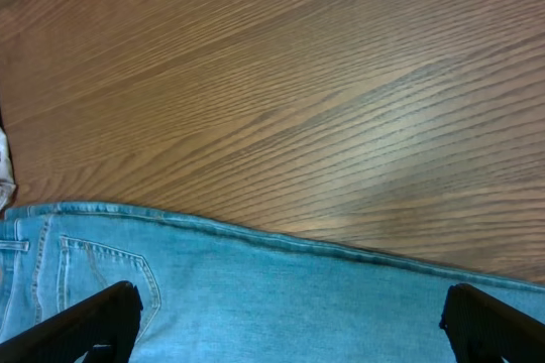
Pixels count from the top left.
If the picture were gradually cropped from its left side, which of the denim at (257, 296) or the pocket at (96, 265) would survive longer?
The denim
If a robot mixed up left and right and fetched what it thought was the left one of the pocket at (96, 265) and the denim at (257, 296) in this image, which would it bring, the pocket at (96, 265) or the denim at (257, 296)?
The denim
